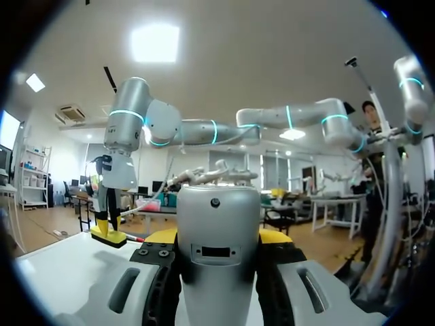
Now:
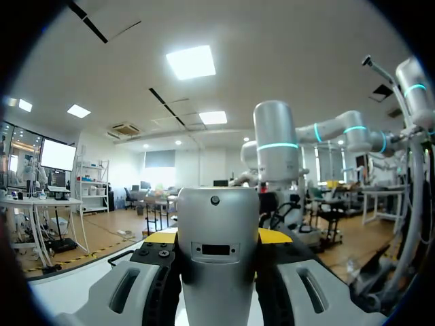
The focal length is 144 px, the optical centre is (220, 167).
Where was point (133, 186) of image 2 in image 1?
[73, 180]
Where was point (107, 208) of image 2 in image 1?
[46, 203]
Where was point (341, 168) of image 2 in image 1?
[286, 178]
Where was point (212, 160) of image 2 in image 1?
[153, 159]
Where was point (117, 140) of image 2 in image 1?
[62, 125]
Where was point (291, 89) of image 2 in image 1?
[249, 93]
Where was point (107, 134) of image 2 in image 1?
[54, 117]
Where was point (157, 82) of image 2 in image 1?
[113, 60]
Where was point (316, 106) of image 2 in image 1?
hidden
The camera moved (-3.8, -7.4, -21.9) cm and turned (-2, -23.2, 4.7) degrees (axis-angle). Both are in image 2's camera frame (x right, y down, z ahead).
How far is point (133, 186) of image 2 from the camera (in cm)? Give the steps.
In image 1: (73, 180)
Lens distortion: too large to triangulate
Depth ≈ 482.2 cm
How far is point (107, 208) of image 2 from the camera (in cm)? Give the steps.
In image 1: (46, 203)
Lens distortion: too large to triangulate
Depth ≈ 348.9 cm
